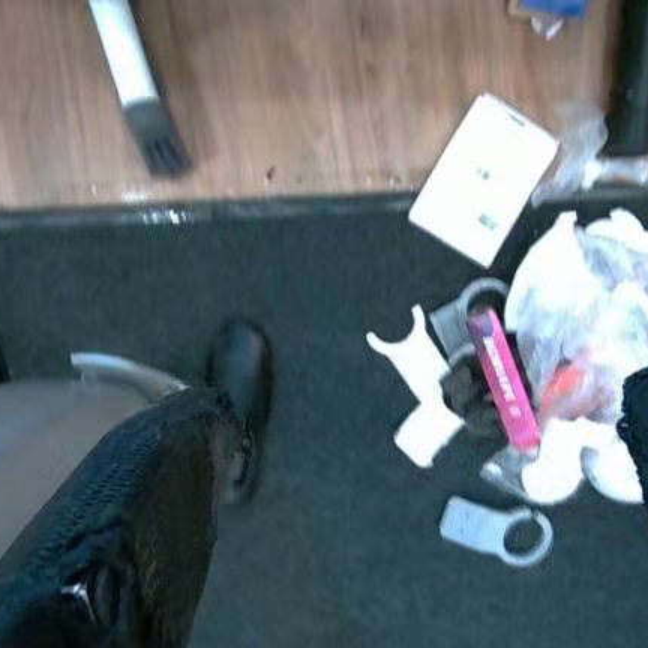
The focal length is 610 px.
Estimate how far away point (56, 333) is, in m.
0.661
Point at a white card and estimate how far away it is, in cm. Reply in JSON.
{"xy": [470, 203], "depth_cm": 63.3}
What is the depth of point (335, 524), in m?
0.711
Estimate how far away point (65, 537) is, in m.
0.062
